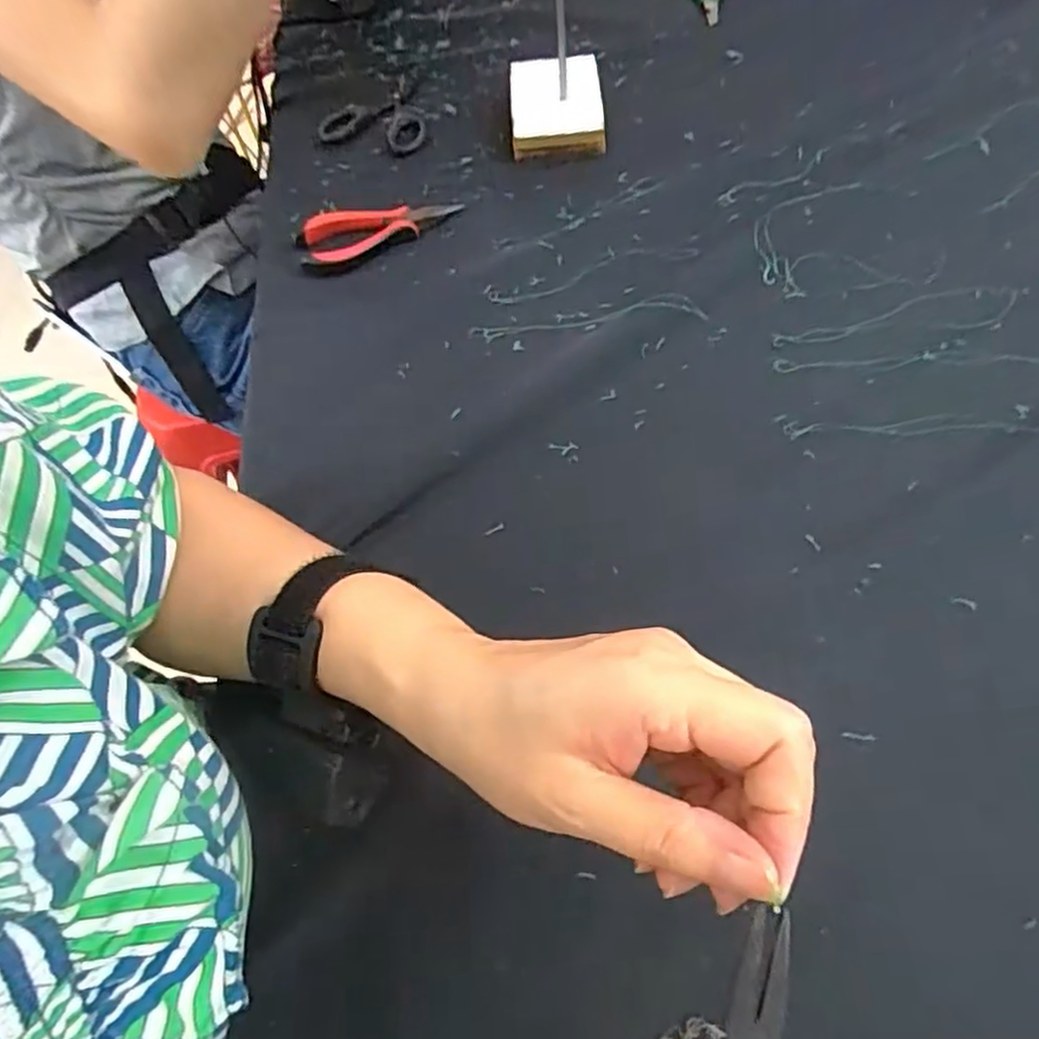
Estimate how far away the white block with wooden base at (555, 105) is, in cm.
54.5
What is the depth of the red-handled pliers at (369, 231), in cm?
49.7
